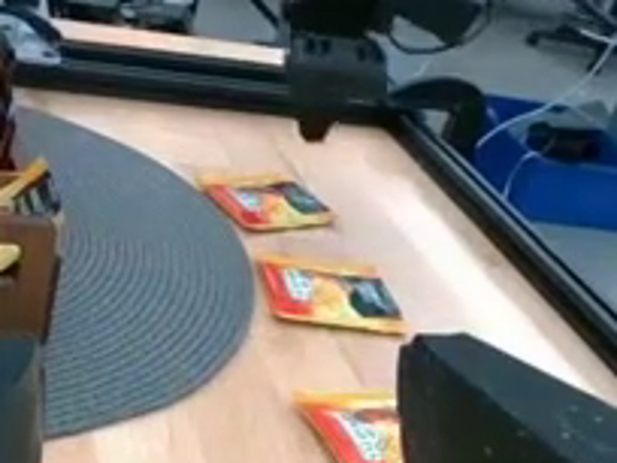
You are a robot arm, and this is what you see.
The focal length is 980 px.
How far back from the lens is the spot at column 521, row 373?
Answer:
The spot at column 521, row 373 is at a depth of 9.4 centimetres.
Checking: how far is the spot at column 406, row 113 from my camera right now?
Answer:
The spot at column 406, row 113 appears at a camera distance of 82.5 centimetres.
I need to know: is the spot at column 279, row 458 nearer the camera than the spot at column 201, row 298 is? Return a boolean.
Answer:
true
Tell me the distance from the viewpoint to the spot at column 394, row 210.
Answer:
Looking through the camera, the spot at column 394, row 210 is about 68.8 centimetres away.
